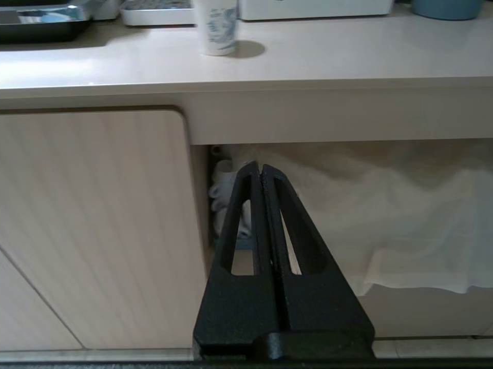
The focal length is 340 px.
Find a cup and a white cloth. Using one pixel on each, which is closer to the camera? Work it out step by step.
Cup: pixel (213, 21), depth ≈ 46.2 cm
White cloth: pixel (423, 206), depth ≈ 73.5 cm
Depths: 46.2 < 73.5
Closer: cup
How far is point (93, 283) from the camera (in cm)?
75.9
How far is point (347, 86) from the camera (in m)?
0.443
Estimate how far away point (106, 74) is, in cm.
46.2
